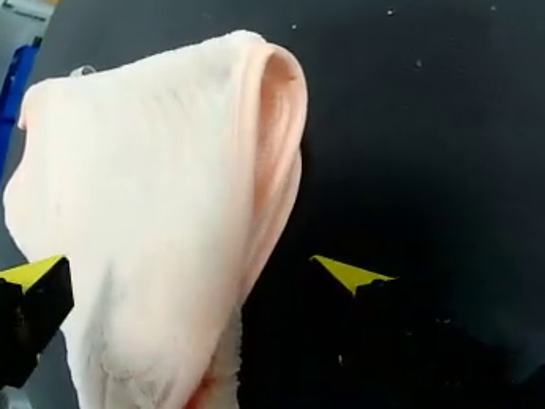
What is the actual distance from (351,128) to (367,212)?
0.098 ft

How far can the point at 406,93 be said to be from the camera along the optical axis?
4.02 inches

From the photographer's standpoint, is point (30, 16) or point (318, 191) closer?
point (318, 191)

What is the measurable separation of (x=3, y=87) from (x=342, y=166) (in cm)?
217.6

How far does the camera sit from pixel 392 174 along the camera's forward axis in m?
0.10

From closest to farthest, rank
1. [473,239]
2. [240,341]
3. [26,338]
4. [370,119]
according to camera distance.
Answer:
[26,338] → [473,239] → [370,119] → [240,341]

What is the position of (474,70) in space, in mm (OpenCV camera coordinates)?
(68, -38, 87)

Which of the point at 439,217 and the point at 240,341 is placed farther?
the point at 240,341

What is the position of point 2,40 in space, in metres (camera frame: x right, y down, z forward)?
(-1.660, -0.999, 1.377)

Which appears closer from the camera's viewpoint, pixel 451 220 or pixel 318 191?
pixel 451 220

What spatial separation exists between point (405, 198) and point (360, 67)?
1.97 inches

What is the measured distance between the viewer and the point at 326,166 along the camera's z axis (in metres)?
0.12

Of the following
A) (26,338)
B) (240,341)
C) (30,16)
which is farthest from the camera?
(30,16)

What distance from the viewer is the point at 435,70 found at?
0.10 metres

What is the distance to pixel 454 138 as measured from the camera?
0.301 ft

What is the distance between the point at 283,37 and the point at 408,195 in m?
0.09

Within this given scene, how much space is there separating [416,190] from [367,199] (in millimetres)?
18

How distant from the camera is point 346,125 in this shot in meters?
0.12

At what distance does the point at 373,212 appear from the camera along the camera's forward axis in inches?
4.27

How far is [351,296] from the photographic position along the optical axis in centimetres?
8.2

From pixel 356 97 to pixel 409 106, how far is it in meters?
0.02

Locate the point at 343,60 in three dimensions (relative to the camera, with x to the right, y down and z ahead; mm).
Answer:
(29, -53, 118)

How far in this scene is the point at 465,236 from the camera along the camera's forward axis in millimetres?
89
